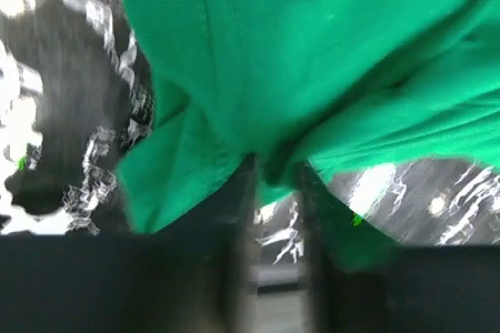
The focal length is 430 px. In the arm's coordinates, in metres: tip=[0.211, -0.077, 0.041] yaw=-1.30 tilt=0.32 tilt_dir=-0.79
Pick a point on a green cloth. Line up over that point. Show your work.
Green cloth: at (448, 14)
Where the gripper would land: (277, 163)
Error right in the picture ≈ 0.053 m
Error up in the picture ≈ 0.050 m
Picture right, in the arm's axes = (cos(yaw), sin(yaw)) = (cos(-1.30), sin(-1.30)) = (0.267, -0.964)
Picture up, in the arm's axes = (-sin(yaw), cos(yaw)) = (0.964, 0.267)
Move = error right × picture right + error up × picture up = 0.053 × (0.267, -0.964) + 0.050 × (0.964, 0.267) = (0.062, -0.038) m
New position = tip + move = (0.211, -0.077) + (0.062, -0.038) = (0.273, -0.115) m
Length of the move = √(0.062² + (-0.038)²) = 0.073 m
Lined up already (within 0.02 m)? 0.073 ≥ 0.02, so no
